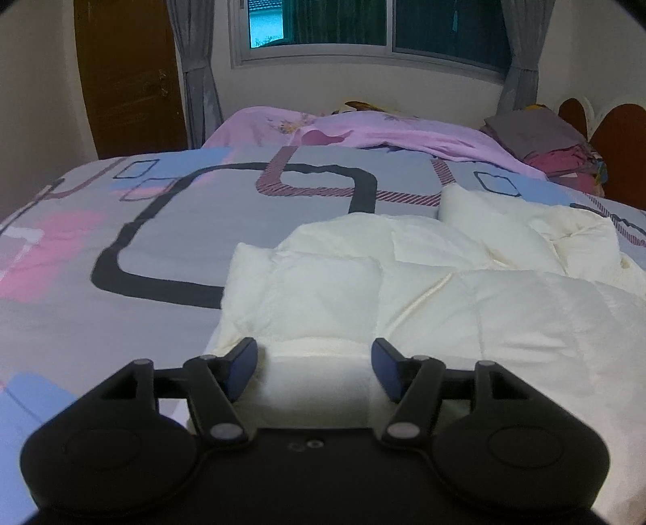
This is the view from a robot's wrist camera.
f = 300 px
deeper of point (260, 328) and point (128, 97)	Point (128, 97).
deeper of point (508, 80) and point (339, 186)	Point (508, 80).
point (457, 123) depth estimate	1.49 metres.
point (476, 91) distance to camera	1.35 metres.
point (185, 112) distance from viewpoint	1.50 metres.
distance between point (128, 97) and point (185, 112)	0.50 metres.
